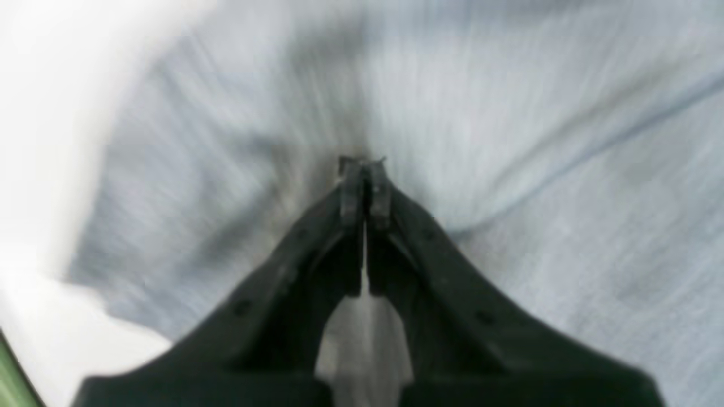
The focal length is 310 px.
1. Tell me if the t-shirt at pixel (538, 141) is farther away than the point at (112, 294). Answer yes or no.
no
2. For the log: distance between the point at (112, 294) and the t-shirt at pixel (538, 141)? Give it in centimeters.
25.3 centimeters
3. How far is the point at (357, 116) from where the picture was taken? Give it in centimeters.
15.3 centimeters
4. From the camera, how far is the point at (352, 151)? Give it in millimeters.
156 millimeters
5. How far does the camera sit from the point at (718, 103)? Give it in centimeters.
13.5 centimeters
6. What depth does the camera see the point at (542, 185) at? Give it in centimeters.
14.9 centimeters
